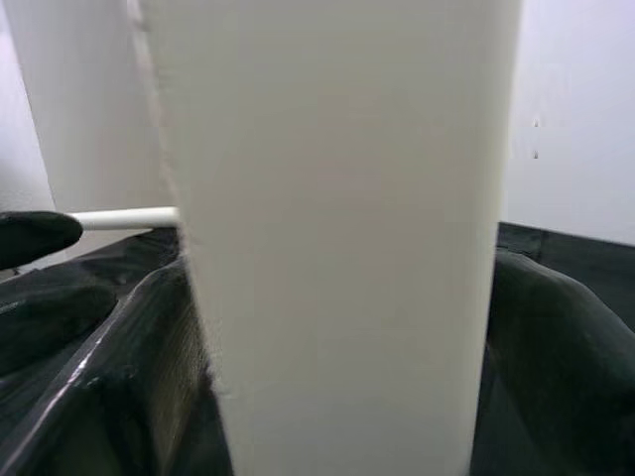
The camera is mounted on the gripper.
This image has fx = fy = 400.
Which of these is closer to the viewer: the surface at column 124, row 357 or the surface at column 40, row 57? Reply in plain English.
In the comparison between the surface at column 124, row 357 and the surface at column 40, row 57, the closer to the camera is the surface at column 124, row 357.
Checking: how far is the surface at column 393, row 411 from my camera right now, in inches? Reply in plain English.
The surface at column 393, row 411 has a depth from the camera of 2.6 in.
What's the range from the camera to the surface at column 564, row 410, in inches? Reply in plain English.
From where the picture was taken, the surface at column 564, row 410 is about 2.4 in away.
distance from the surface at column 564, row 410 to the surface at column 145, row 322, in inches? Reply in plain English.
The vector from the surface at column 564, row 410 to the surface at column 145, row 322 has a length of 2.6 in.
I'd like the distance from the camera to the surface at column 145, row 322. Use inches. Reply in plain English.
Seen from the camera, the surface at column 145, row 322 lies at a depth of 2.4 in.
